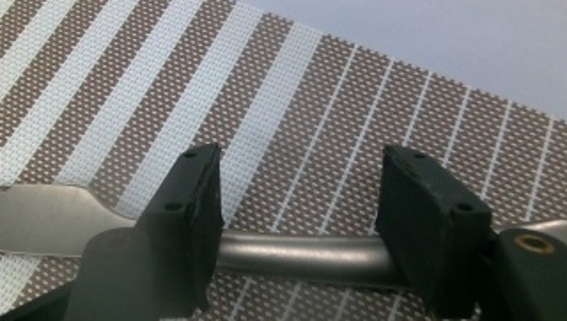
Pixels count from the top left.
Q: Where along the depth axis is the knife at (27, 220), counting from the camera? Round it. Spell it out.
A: four inches
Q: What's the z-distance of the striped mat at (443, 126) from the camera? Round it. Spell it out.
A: five inches
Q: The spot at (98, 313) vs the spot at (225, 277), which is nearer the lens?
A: the spot at (98, 313)
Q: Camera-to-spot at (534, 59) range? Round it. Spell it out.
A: five inches
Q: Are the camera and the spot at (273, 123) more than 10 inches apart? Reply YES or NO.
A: NO
